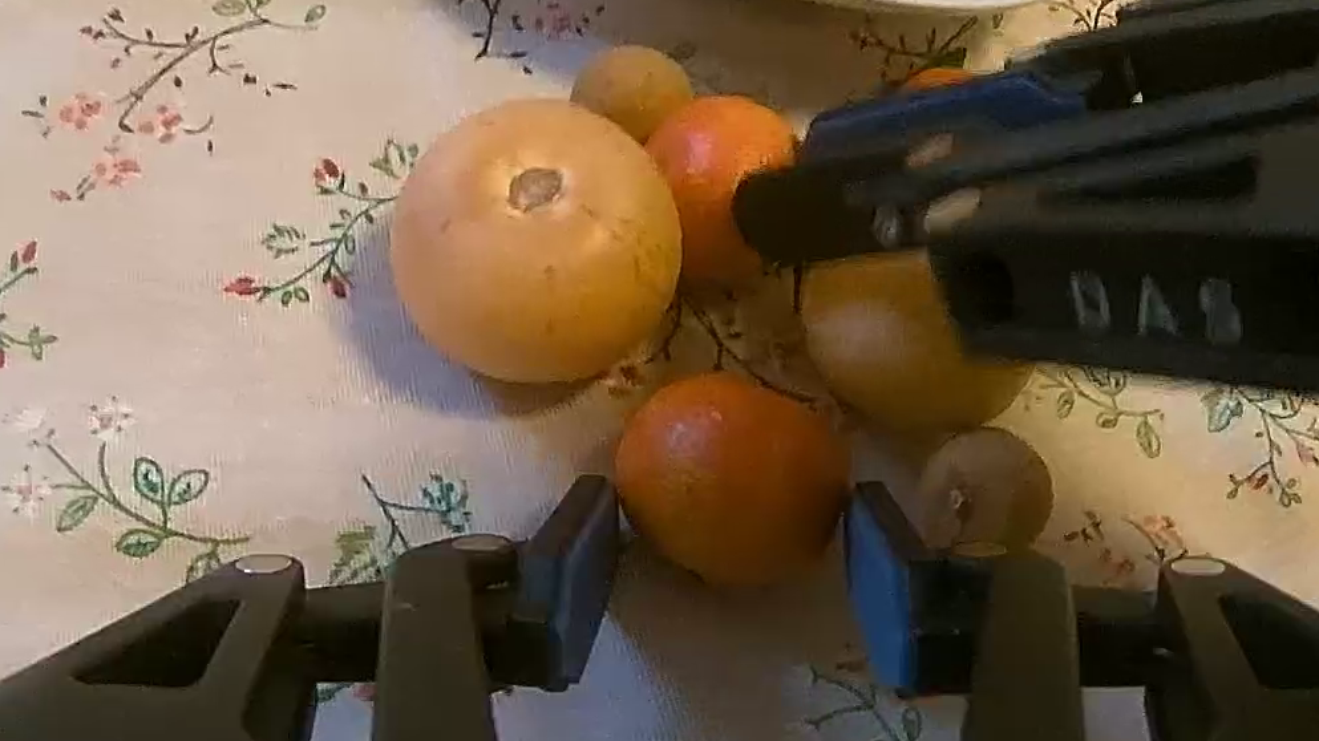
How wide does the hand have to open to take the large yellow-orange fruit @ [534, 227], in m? about 0.049 m
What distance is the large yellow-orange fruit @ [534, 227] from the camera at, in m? about 0.155 m
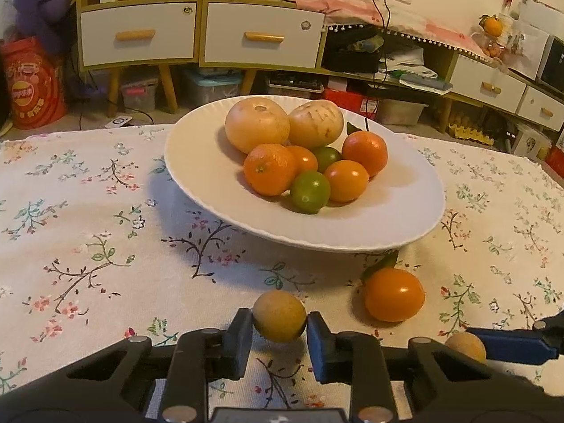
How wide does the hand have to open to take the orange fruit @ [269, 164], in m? about 0.038 m
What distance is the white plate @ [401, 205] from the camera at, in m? about 0.236 m
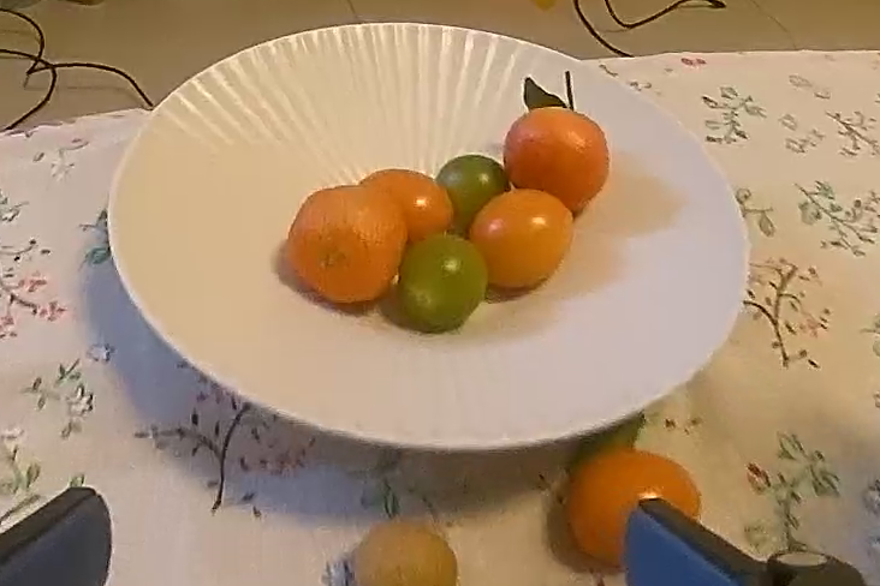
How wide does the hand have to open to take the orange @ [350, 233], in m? about 0.036 m
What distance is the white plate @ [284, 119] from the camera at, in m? about 0.343 m
